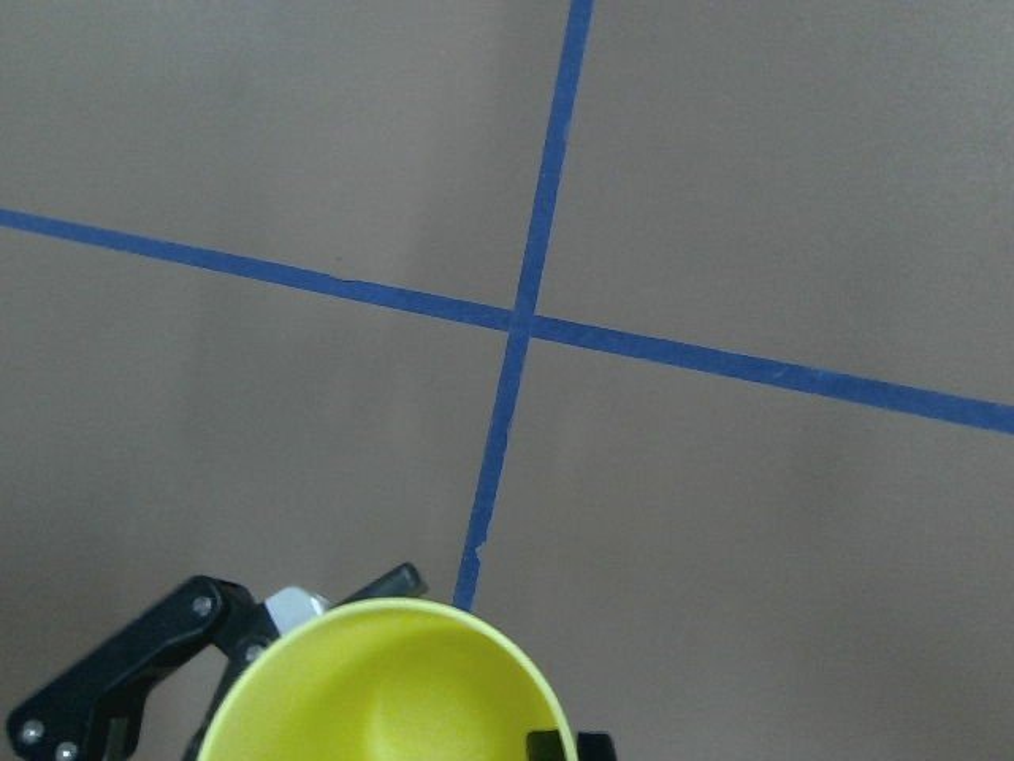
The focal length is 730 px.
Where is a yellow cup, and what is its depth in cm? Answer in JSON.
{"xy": [382, 680], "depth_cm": 19.5}
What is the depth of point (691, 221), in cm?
33.2
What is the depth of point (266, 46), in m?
0.411
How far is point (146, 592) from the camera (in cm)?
43.4
